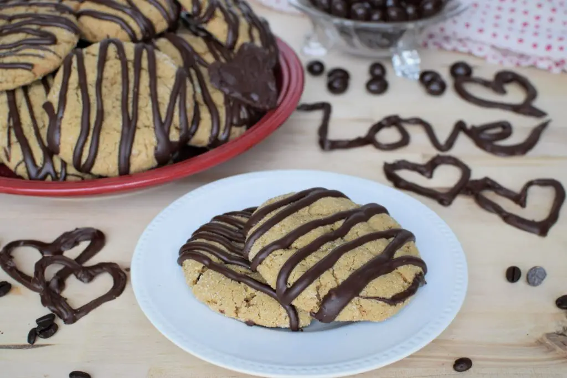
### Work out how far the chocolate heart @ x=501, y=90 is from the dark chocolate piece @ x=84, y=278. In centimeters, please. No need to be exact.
approx. 35 centimeters

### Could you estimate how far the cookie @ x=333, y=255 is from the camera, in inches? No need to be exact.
approx. 15 inches

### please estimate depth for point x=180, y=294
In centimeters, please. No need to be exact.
approx. 40 centimeters

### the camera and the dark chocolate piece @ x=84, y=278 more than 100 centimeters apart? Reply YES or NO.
NO

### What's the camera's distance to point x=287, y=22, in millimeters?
approx. 781 millimeters

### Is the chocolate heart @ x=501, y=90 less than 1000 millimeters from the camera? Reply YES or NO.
YES

